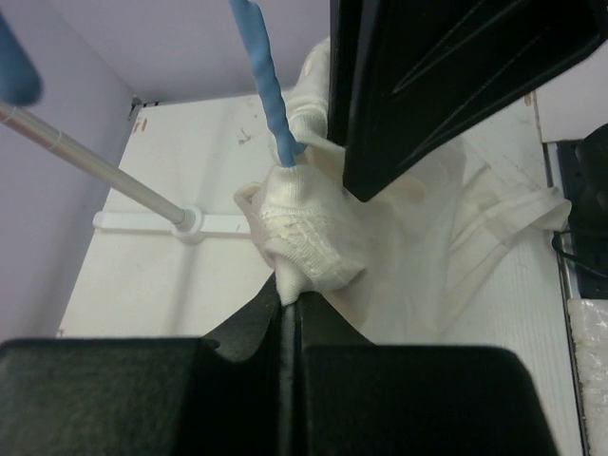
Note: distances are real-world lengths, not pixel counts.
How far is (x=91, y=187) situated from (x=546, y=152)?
743 mm

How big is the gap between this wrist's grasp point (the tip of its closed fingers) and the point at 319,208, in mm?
53

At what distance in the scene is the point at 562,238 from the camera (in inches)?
16.64

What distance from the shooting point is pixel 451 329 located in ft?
1.395

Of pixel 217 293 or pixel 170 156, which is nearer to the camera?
pixel 217 293

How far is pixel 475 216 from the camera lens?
47.0 centimetres

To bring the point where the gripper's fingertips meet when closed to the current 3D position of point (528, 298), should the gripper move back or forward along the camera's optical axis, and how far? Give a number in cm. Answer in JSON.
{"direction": "forward", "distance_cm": 26.7}

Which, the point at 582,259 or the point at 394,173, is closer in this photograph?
the point at 394,173

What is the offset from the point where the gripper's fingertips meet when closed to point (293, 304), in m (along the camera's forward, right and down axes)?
(-0.044, 0.003, -0.004)

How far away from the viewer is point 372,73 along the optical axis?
96mm

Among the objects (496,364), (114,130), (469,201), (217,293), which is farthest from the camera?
(114,130)

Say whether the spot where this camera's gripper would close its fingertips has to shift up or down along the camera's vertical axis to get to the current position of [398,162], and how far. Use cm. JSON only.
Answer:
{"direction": "up", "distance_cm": 4.6}

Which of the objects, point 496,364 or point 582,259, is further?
point 582,259

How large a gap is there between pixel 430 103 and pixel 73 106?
0.733 metres

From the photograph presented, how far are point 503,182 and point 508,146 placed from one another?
57mm

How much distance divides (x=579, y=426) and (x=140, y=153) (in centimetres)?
75.4

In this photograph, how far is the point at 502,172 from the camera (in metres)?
0.483

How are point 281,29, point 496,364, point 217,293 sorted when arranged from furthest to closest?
point 281,29
point 217,293
point 496,364

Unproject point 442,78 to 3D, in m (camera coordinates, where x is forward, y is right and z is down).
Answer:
(0.099, 0.036, -0.041)

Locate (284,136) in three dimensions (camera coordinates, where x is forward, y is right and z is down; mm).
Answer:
(98, -7, -25)

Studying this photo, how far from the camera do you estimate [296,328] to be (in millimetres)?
88

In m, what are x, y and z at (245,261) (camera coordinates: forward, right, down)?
(0.538, -0.093, 0.045)

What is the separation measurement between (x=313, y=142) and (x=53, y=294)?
2.172 ft

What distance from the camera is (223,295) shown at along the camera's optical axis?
525mm

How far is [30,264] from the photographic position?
0.576m

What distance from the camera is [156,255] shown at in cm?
58.8
